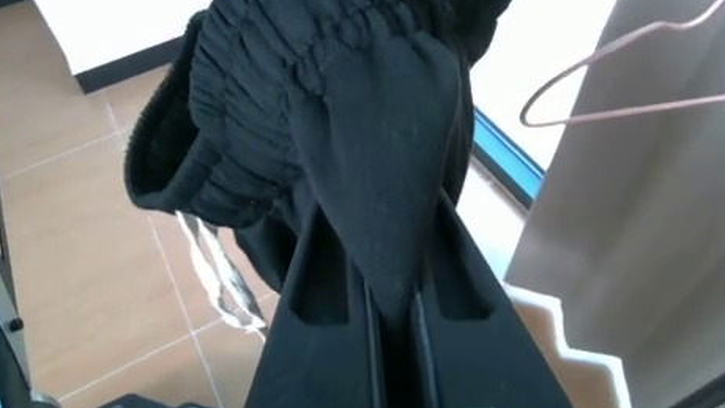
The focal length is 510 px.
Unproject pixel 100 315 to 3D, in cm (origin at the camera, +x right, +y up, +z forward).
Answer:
(-66.9, -28.5, 126.5)

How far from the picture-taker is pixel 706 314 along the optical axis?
2.757ft

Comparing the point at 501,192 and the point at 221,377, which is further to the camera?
the point at 501,192

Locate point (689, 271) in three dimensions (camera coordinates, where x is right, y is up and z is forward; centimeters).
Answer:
(51.9, -10.7, 83.5)

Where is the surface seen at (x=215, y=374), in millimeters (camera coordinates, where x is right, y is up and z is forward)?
(-348, -400, 1191)

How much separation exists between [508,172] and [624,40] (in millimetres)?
774

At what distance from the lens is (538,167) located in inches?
57.92

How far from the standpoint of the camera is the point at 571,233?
104.4cm

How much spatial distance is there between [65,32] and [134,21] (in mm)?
236

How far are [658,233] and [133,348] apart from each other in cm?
113.9

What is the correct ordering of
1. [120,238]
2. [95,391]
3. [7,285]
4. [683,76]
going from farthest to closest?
[120,238] > [95,391] > [683,76] > [7,285]

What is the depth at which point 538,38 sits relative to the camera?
123.5 centimetres

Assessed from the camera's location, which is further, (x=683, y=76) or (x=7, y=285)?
(x=683, y=76)

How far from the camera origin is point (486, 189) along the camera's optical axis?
4.899ft

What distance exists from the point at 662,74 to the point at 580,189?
294 mm

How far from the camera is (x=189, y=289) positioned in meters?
1.313

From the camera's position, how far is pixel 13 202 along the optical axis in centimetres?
146.8

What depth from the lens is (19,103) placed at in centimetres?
172.4

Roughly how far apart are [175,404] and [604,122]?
1.051 meters

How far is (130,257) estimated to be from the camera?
1366mm

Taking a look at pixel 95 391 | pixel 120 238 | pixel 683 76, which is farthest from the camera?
pixel 120 238

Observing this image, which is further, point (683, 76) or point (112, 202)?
point (112, 202)

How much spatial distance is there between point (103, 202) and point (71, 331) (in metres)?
0.403
